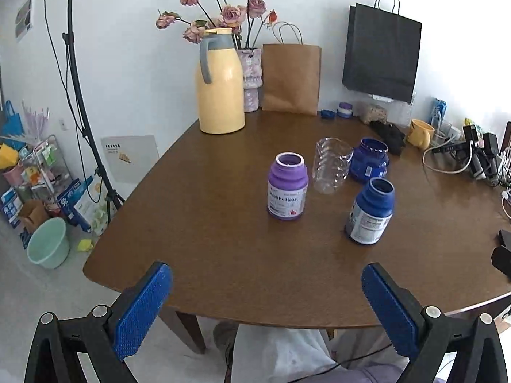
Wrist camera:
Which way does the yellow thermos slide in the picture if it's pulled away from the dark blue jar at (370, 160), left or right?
Left
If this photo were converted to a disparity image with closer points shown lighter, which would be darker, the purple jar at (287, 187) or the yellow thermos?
The yellow thermos
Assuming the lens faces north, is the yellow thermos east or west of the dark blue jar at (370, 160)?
West
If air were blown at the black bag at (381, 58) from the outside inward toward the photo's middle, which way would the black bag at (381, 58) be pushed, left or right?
Left
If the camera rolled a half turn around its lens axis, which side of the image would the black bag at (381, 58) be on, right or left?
Left
